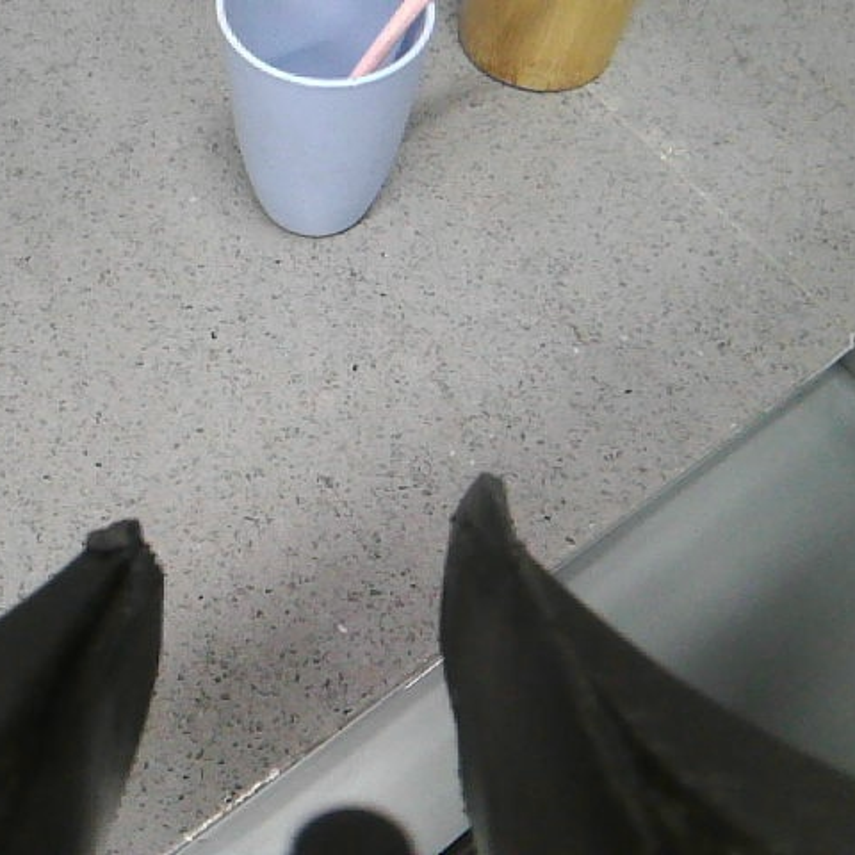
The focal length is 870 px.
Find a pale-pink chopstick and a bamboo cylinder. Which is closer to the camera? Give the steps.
Pale-pink chopstick: pixel (373, 61), depth ≈ 32.7 cm
Bamboo cylinder: pixel (545, 45), depth ≈ 41.7 cm
Compare the depths: 32.7 < 41.7
Closer to the camera: pale-pink chopstick
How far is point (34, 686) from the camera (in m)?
0.08
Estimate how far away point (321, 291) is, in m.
0.39
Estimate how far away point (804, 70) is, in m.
0.46
